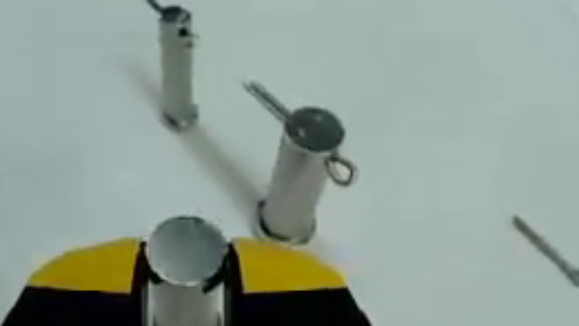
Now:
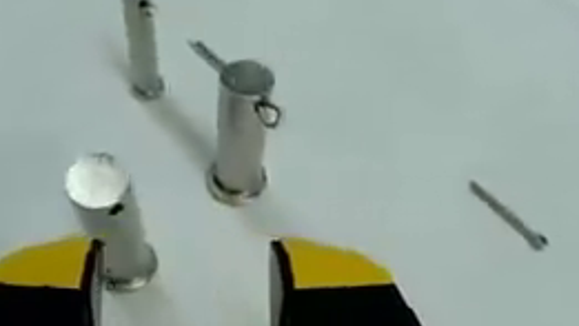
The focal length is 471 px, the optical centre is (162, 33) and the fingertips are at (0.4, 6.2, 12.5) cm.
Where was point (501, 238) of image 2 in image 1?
[542, 275]
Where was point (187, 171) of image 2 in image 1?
[229, 212]
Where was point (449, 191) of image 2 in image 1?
[487, 227]
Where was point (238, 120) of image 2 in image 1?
[301, 173]
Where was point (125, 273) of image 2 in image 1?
out of view
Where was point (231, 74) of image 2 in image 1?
[299, 126]
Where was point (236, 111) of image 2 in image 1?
[301, 166]
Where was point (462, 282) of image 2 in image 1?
[503, 323]
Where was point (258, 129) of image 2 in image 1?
[321, 182]
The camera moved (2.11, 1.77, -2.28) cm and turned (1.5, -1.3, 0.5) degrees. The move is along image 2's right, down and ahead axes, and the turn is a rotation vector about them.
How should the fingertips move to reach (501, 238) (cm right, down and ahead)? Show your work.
Same point in image 1: (542, 275)
Lens distortion: too large to triangulate
Depth ≈ 15.6 cm
Right of the camera ≈ 15.2 cm
Down from the camera ≈ 9.3 cm
From the fingertips = (right, down, depth) - fingertips = (15.2, 9.3, 15.6) - (0.4, 6.2, 12.5) = (14.8, 3.1, 3.1) cm
Would the fingertips close on that exact spot? no
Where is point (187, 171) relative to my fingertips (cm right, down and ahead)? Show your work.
Same point in image 1: (229, 212)
Lens distortion: too large to triangulate
Depth ≈ 20.8 cm
Right of the camera ≈ 1.1 cm
Down from the camera ≈ 6.3 cm
From the fingertips = (right, down, depth) - fingertips = (1.1, 6.3, 20.8) - (0.4, 6.2, 12.5) = (0.7, 0.1, 8.3) cm
Would the fingertips close on that exact spot? no
